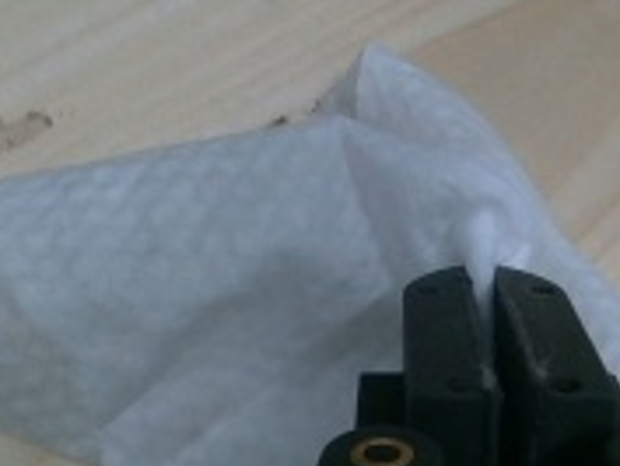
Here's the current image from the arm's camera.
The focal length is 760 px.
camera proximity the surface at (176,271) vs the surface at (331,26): The surface at (176,271)
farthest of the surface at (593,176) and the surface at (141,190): The surface at (593,176)
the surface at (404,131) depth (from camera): 10.6 cm
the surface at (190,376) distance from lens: 9.6 cm
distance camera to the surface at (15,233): 9.9 cm
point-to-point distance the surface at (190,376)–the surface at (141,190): 2.4 cm
